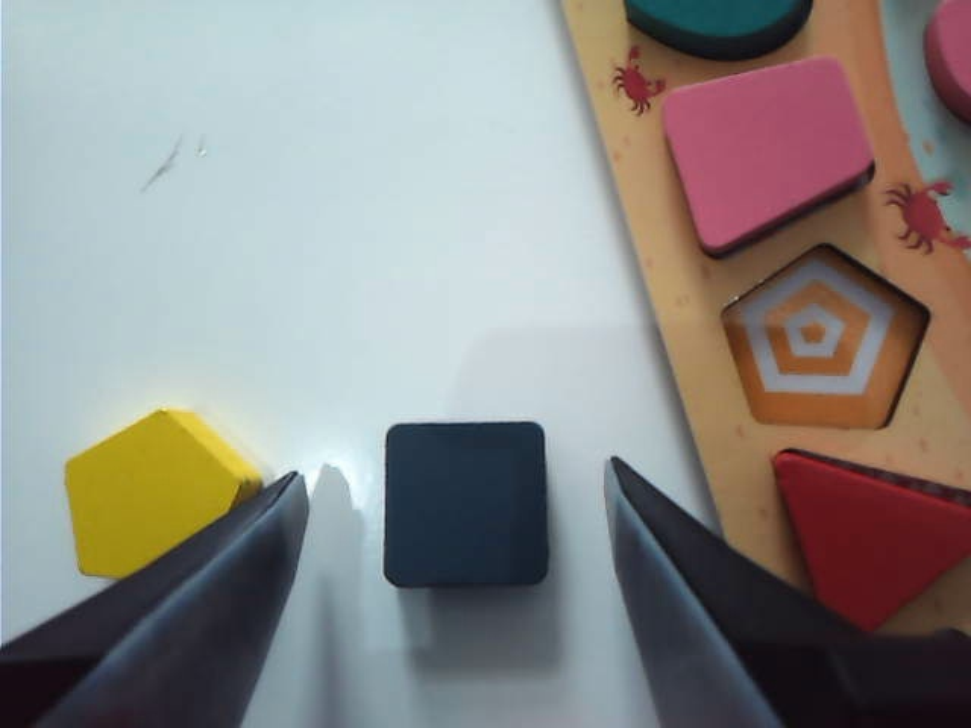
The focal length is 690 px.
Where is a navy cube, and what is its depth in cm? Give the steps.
Position in the image: (465, 502)
Edges: (466, 422), (466, 587)
Size in pixels = 587 − 422 = 165 px
Real size ≈ 3.2 cm
Depth = focal length × real size / size in pixels = 690 × 3.2 / 165 = 13.4 cm
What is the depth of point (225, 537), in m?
0.100
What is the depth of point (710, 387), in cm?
13.8
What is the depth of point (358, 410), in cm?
14.8
